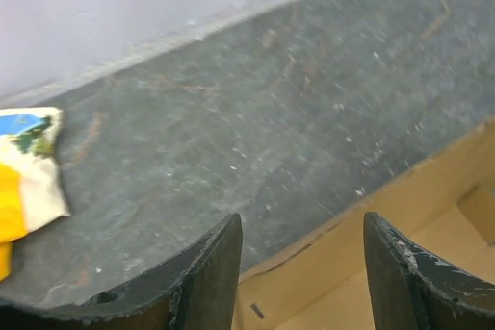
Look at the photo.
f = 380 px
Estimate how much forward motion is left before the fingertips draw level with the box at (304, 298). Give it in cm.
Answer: 5.9
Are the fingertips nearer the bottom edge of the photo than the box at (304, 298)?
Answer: no
